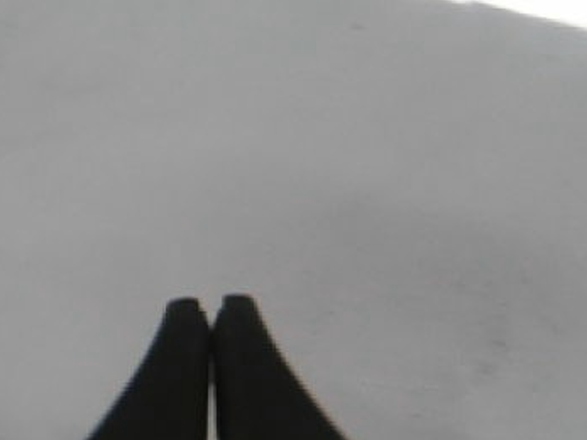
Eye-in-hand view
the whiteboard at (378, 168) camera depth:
18.3 centimeters
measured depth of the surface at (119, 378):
18.4 centimeters
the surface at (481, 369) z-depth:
17.3 centimeters
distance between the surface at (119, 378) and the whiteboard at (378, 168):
7.3 centimeters
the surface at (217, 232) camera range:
18.7 centimeters
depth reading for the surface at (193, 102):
19.3 centimeters
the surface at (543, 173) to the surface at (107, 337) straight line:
10.0 centimeters
